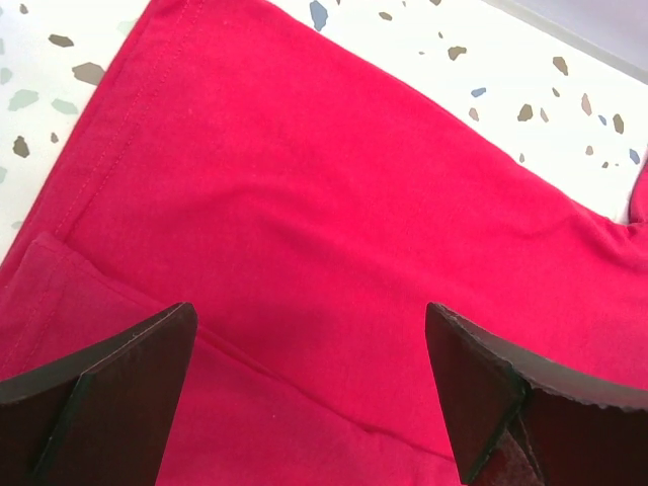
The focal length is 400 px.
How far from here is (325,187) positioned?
23.6 centimetres

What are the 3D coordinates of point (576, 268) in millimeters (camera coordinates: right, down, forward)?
(189, 17, 300)

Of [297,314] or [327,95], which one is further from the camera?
[327,95]

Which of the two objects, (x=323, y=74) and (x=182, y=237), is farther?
(x=323, y=74)

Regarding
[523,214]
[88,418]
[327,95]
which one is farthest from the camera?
[523,214]

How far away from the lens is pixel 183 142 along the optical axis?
0.692 feet

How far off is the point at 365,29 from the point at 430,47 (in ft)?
0.172

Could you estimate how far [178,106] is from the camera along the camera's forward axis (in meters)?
0.212

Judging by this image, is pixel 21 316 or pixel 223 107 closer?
pixel 21 316

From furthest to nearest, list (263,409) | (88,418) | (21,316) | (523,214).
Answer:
(523,214) > (263,409) > (21,316) > (88,418)

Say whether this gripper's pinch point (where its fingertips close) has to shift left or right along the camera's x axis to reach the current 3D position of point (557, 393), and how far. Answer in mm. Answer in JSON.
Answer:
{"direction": "right", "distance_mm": 47}

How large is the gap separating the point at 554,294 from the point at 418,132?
0.156 m

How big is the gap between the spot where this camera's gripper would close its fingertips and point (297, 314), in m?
0.074

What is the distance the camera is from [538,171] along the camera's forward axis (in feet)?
0.996

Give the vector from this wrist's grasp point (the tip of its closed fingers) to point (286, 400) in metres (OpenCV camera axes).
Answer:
(-0.016, 0.058, 0.062)

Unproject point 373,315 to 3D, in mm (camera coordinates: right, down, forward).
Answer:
(25, 41, 236)

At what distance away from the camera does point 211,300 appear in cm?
20.5

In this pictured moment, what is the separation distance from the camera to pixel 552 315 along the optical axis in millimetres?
285

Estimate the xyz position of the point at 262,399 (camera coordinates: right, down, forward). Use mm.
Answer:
(-36, 80, 206)

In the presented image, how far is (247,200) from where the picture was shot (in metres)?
0.219

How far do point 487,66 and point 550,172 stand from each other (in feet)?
0.315

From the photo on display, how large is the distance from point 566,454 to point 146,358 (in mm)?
98

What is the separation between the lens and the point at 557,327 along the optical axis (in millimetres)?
285

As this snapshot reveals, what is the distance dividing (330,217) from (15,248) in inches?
6.13

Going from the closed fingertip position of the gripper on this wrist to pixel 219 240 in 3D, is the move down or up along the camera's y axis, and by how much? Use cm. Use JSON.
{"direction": "up", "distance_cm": 2.7}

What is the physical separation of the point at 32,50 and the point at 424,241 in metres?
0.236

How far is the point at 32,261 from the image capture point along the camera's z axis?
0.171 m
